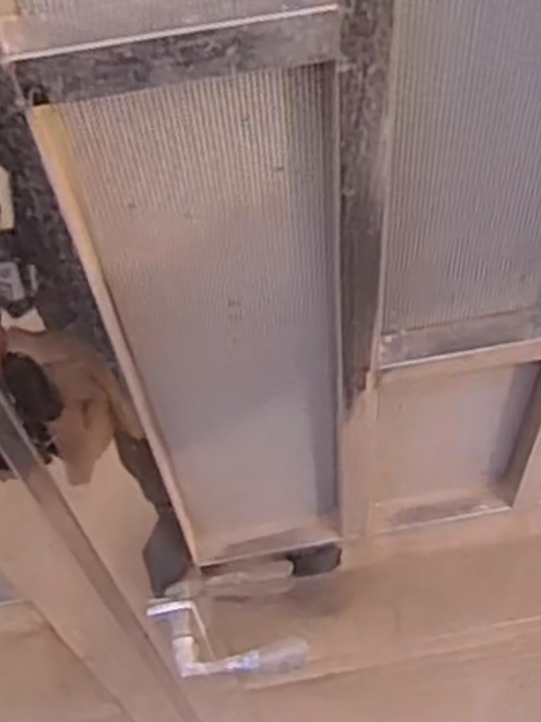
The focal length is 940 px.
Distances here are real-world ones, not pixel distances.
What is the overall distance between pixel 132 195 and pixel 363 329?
0.129 meters

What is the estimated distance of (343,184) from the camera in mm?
380

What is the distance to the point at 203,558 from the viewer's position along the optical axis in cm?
64.1

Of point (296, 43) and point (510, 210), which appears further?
point (510, 210)

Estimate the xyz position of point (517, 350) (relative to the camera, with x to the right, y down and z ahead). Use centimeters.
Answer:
(13.2, -0.4, 50.8)

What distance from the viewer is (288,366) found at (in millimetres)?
512

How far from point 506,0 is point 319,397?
0.792 ft

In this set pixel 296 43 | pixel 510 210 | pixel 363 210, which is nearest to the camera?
pixel 296 43

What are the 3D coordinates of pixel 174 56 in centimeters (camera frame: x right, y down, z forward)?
(-3.0, -9.6, 32.2)

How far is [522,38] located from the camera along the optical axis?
0.367 m

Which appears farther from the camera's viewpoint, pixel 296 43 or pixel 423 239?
pixel 423 239

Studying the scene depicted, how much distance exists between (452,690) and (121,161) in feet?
4.227

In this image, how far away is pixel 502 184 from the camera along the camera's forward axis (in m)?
0.426

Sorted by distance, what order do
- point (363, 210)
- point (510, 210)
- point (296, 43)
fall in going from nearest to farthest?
point (296, 43) < point (363, 210) < point (510, 210)

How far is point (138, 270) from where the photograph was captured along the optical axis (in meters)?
0.433

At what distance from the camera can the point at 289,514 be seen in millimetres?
665

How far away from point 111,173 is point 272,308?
0.380 ft

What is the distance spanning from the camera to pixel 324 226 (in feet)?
1.379

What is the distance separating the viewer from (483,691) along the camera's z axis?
145.8 centimetres

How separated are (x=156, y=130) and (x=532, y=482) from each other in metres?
0.368

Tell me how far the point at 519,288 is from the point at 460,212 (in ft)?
0.235

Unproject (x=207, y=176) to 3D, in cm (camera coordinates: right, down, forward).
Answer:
(-2.5, -7.2, 39.5)

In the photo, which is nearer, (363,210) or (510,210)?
(363,210)
